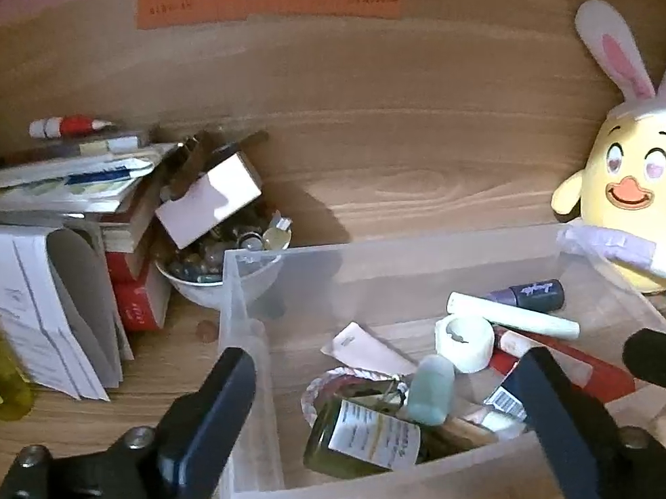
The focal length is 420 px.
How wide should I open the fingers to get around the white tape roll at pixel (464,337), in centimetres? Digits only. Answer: 3.9
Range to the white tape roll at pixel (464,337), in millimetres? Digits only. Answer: 282
